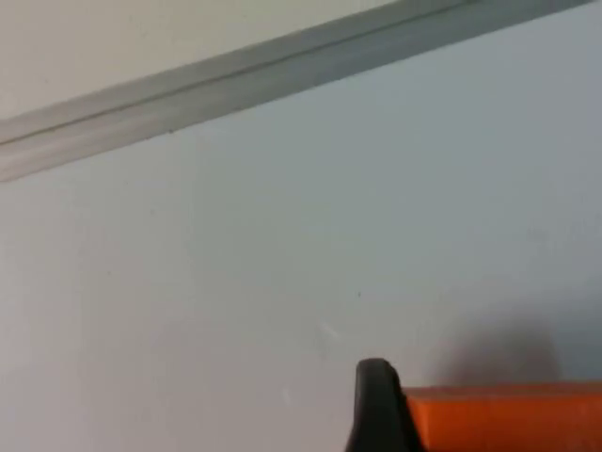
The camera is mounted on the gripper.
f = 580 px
Looking through the camera, the spot at 576,308 is about seventeen centimetres away.
The depth of the spot at 140,307 is seventeen centimetres.
The camera sees the spot at 249,340 at a depth of seventeen centimetres.
The distance from the camera to the spot at 24,125 is eighteen centimetres.
The estimated depth of the spot at 287,374 from the camera is sixteen centimetres.
